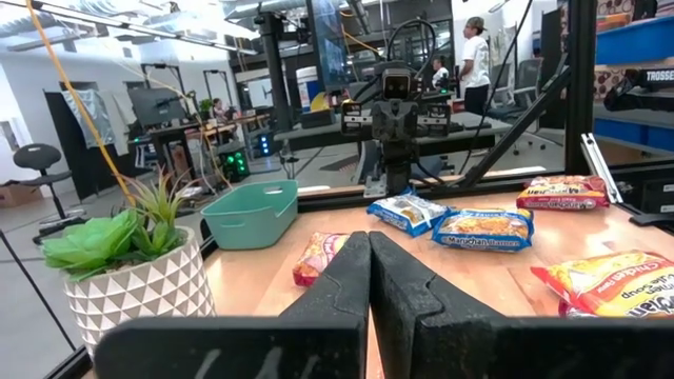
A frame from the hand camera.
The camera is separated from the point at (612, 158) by 2601 mm.
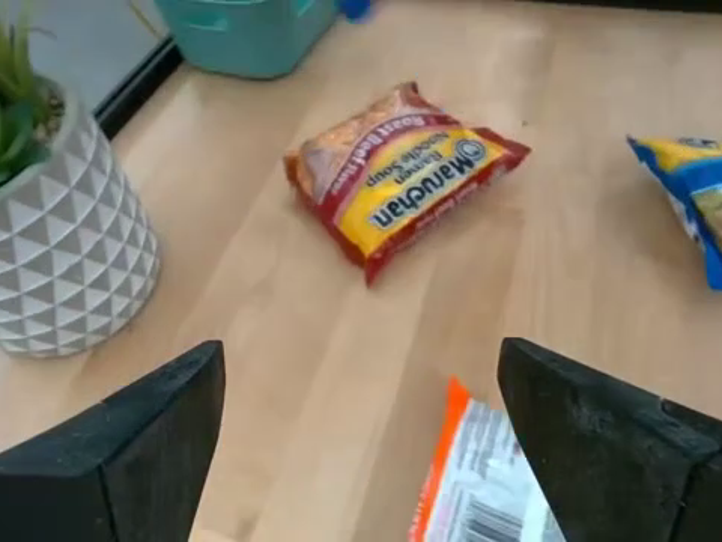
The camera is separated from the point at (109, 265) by 263 mm.
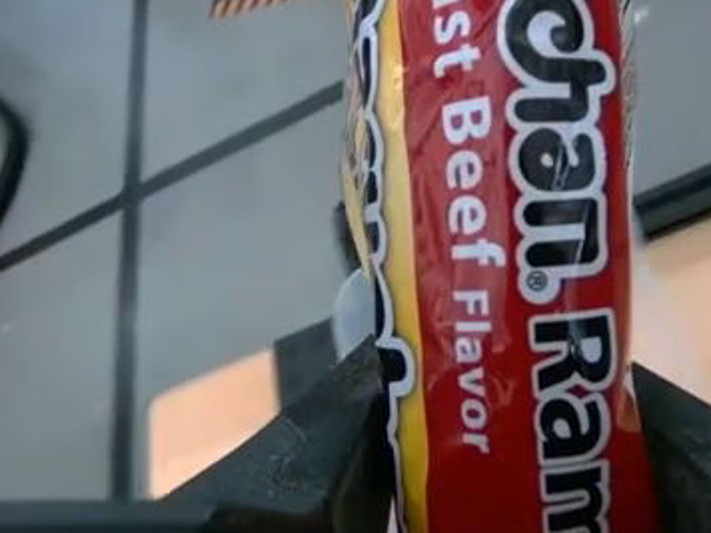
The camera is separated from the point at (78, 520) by 37 mm.
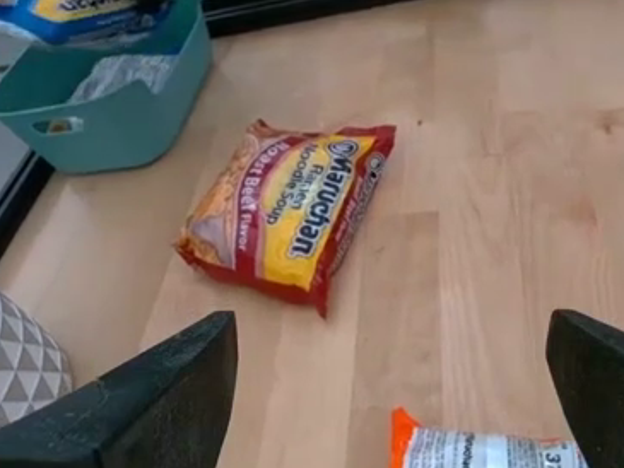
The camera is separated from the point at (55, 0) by 434 mm.
